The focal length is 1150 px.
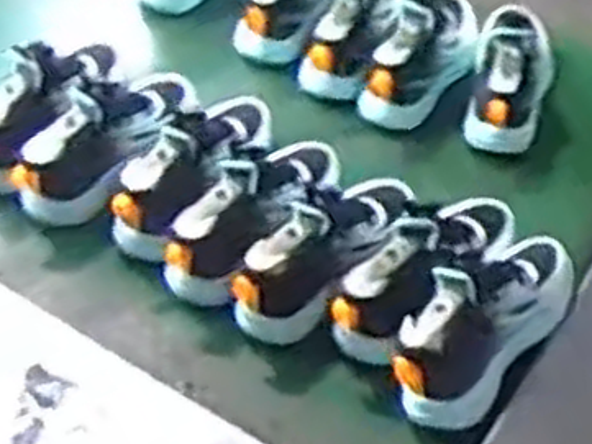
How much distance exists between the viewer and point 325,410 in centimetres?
106.7

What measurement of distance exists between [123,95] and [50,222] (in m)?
0.154

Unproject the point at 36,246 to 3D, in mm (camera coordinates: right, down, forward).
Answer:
(-256, 24, 1168)

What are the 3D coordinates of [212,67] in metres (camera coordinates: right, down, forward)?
(-0.099, -0.183, 1.367)

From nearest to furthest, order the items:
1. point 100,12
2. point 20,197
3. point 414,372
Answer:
point 414,372, point 20,197, point 100,12

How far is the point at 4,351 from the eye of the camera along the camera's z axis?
1128mm

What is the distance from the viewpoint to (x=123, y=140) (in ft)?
3.926

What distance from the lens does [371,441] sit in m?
1.045

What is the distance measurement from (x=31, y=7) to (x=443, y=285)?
0.686 metres

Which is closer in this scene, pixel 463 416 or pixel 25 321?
pixel 463 416

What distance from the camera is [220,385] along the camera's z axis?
109.4 cm

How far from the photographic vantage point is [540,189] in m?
1.258

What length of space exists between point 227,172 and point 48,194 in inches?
8.15

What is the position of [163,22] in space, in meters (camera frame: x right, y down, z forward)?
(-0.161, -0.243, 1.401)

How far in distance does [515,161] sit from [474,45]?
0.172 metres

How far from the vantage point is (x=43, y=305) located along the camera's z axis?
1.144 meters

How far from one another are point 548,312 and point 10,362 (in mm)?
510

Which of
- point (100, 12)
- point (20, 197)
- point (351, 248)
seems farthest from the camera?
point (100, 12)

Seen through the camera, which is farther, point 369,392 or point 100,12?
point 100,12

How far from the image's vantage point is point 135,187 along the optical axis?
3.672 feet

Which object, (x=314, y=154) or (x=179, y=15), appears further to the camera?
(x=179, y=15)

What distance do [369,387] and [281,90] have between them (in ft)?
1.368

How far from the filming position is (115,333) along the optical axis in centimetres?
112.9
